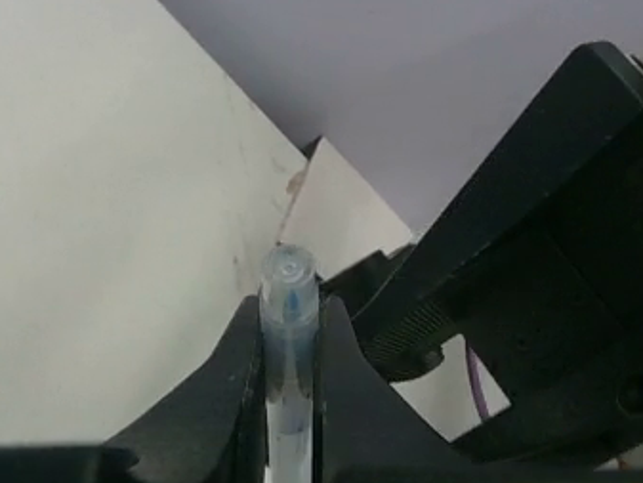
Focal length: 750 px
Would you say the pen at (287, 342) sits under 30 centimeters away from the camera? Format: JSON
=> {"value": true}
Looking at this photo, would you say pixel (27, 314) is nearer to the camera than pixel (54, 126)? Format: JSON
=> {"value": true}
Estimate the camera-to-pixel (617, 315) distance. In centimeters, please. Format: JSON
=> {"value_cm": 17.5}
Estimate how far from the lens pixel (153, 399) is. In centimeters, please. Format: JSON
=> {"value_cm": 47.6}
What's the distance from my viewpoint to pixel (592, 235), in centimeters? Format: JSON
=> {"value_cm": 17.8}
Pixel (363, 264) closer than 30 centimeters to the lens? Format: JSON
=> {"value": false}
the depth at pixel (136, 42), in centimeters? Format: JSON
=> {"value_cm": 64.3}
